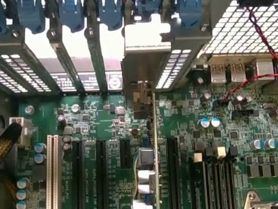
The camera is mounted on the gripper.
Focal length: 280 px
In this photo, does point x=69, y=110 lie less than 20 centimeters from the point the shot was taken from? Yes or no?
No.
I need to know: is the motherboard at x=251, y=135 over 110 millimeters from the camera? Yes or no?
Yes.
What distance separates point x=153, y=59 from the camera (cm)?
17.0 centimeters.
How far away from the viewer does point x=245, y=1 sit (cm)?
13.9 centimeters.
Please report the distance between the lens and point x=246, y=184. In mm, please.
248 millimeters.
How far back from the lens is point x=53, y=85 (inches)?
9.0 inches.
